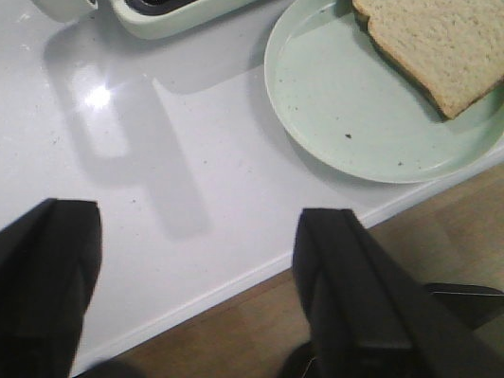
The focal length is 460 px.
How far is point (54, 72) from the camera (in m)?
0.407
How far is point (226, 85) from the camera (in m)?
0.386
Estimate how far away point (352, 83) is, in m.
0.372
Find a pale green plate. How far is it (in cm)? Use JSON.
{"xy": [323, 113], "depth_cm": 36.4}
